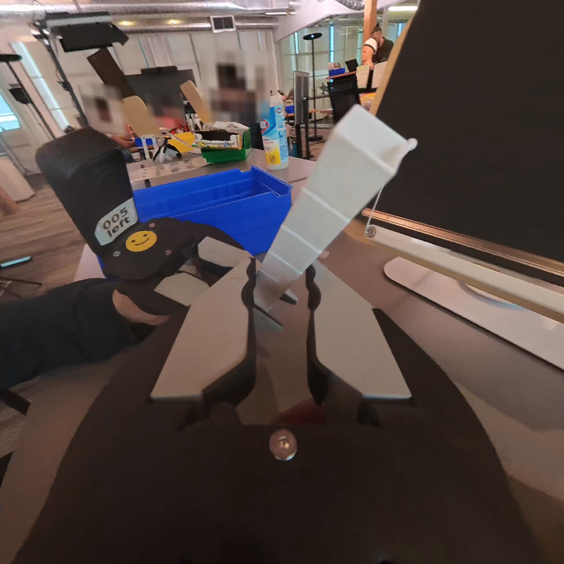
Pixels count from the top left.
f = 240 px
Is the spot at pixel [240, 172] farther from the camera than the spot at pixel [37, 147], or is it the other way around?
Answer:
The spot at pixel [37, 147].
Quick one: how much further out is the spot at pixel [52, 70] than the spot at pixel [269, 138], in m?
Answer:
3.88 metres.
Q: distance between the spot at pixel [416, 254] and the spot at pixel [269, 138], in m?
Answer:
0.77 metres.
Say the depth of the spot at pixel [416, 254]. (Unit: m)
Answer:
0.21 metres.
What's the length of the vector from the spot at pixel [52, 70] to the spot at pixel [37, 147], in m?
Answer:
1.55 metres.
